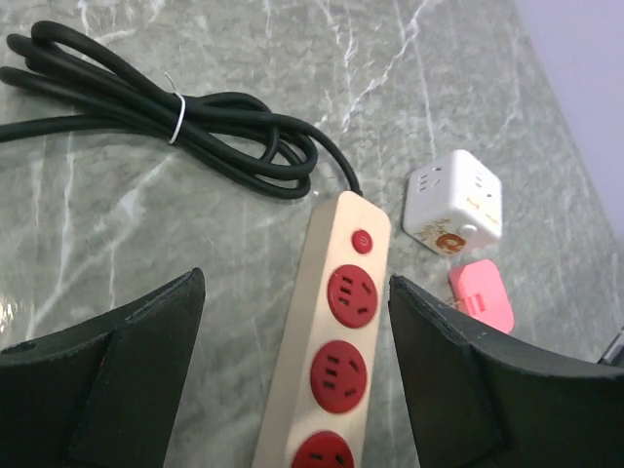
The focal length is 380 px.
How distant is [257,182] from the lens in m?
0.231

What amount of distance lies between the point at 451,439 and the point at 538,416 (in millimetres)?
36

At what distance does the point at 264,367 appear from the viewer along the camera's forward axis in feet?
0.682

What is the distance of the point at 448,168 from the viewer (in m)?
0.288

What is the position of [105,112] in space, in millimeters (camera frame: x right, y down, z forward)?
(-98, -59, 181)

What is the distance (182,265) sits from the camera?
19.8 cm

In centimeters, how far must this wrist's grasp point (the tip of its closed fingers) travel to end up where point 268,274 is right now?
7.9

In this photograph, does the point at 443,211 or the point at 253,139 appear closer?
the point at 253,139

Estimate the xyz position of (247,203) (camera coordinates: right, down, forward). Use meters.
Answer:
(-0.038, -0.020, 0.231)

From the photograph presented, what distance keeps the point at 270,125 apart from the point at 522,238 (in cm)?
32.8

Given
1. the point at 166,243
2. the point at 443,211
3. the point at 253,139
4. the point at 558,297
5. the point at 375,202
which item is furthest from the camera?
the point at 558,297

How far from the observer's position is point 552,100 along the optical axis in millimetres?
630

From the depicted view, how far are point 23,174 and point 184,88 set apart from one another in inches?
3.97

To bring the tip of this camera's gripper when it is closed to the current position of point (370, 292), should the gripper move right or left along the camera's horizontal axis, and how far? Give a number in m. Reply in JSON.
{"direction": "right", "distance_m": 0.041}

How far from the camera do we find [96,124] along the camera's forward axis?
0.183 meters

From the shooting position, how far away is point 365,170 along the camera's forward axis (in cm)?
30.3

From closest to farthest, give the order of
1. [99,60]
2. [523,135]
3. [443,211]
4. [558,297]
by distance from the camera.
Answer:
1. [99,60]
2. [443,211]
3. [558,297]
4. [523,135]

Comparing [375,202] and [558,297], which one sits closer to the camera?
[375,202]

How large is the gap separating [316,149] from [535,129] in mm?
440

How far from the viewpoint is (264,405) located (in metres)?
0.202

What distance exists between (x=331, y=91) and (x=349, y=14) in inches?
4.15

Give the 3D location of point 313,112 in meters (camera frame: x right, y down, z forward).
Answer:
(0.002, -0.093, 0.287)

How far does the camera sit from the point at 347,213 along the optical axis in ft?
0.776

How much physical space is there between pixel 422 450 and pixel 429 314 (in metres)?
0.040

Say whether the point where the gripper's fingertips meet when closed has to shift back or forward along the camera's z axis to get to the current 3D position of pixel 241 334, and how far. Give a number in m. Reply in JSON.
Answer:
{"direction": "forward", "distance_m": 0.056}

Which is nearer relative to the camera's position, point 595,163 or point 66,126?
point 66,126

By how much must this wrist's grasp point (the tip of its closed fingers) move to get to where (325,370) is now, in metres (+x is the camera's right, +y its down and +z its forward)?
(0.013, 0.050, 0.042)
